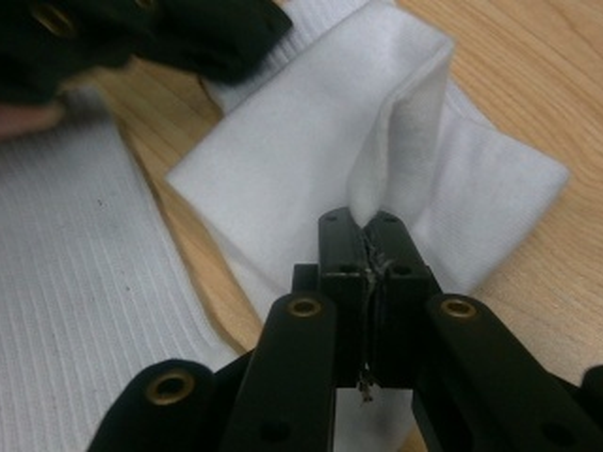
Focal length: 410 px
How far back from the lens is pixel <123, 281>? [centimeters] About 12 cm
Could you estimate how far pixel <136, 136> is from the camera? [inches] About 5 in
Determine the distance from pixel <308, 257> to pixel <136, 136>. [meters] About 0.08 m
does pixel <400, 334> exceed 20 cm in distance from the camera No
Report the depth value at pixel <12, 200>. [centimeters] About 13 cm
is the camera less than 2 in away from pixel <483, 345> No
